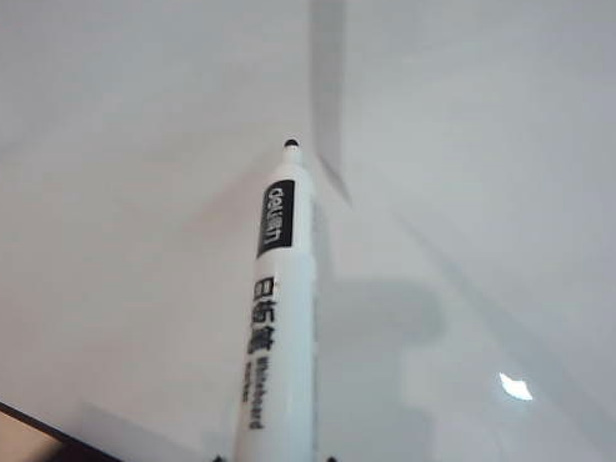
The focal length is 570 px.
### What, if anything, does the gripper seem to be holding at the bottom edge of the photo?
It seems to have a white whiteboard marker between its barely visible dark tips, though the grip itself is mostly out of view.

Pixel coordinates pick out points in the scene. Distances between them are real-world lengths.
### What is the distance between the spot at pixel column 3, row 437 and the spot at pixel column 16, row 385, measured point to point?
about 7.7 cm

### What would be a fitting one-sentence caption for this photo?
A white Deli whiteboard marker with a black tip points up over a glossy pale surface.

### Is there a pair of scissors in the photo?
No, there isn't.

